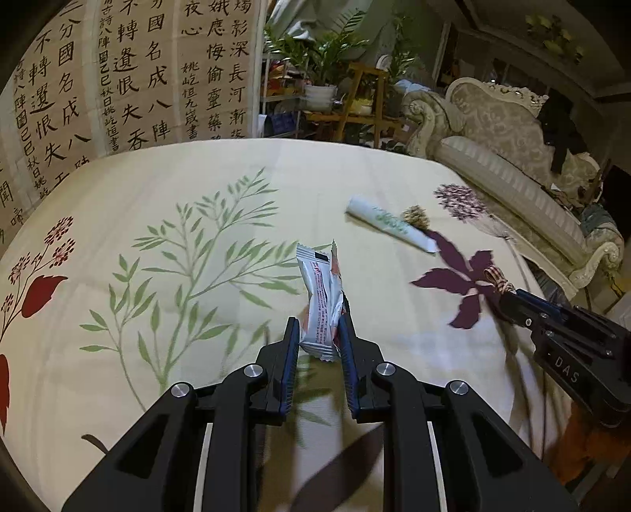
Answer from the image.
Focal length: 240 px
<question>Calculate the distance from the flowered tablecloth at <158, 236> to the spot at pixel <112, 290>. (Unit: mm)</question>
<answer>65 mm</answer>
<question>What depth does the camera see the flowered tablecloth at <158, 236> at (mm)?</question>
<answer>182 mm</answer>
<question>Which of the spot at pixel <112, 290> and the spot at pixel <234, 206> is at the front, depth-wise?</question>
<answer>the spot at pixel <112, 290></answer>
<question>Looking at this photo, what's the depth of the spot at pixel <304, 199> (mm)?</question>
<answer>240 mm</answer>
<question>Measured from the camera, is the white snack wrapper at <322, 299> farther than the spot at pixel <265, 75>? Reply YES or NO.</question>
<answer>NO</answer>
